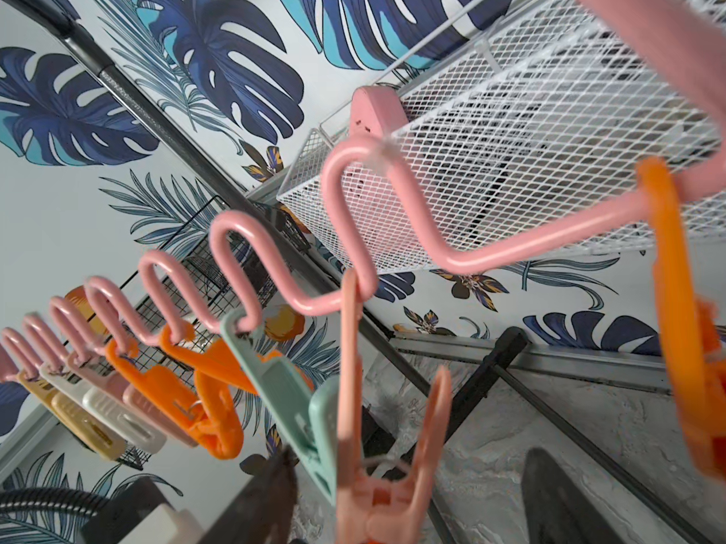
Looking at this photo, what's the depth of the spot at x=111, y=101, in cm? approx. 65 cm
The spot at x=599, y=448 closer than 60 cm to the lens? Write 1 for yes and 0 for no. 1
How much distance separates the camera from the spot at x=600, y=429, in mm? approx. 421 mm
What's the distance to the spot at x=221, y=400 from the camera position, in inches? approx. 7 in
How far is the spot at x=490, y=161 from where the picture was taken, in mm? approx. 261 mm
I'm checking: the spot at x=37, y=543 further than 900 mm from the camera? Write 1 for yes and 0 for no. 0
